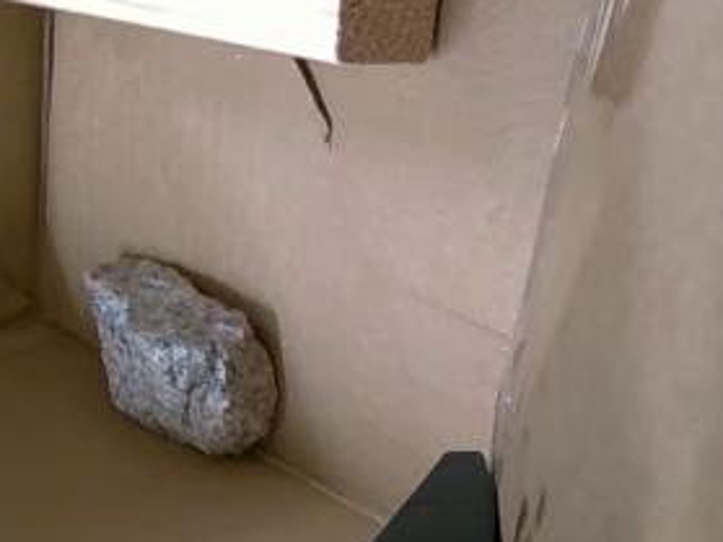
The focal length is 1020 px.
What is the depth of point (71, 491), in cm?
26.9
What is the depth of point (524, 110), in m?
0.218
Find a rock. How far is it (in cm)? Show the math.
Pixel: (190, 372)
Endpoints: (90, 303), (270, 421)
Size in the image = √((270 − 90)² + (421 − 303)²) = 215 px
Actual size ≈ 6.4 cm
Depth = focal length × actual size / size in the image = 1020 × 6.4 / 215 = 30.4 cm
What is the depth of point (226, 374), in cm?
27.6
